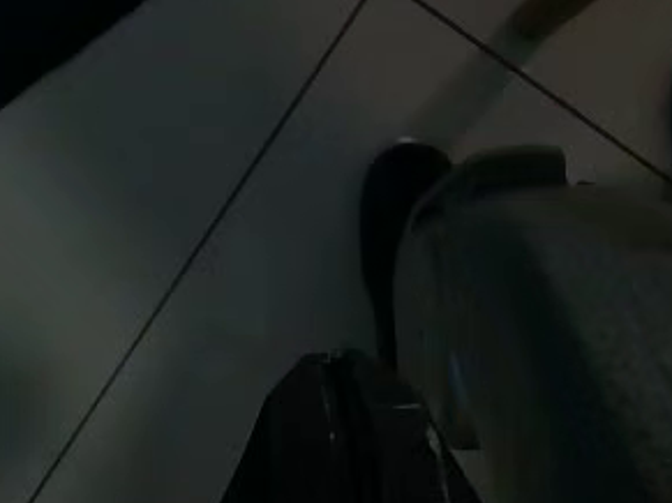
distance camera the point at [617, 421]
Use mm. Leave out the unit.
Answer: 151
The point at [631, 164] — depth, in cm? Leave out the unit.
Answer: 66
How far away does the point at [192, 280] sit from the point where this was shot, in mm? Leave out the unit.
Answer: 658
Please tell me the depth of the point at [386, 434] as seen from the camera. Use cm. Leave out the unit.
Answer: 9
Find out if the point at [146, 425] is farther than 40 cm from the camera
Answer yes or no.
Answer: yes
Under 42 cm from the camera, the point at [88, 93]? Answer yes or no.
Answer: no
